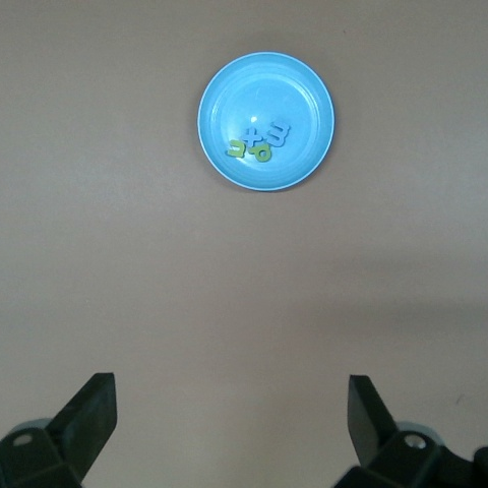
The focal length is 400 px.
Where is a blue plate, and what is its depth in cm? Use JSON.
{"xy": [265, 121], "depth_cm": 59.3}
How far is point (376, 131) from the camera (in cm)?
59.9
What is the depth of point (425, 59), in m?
0.589
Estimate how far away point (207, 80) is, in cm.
59.7
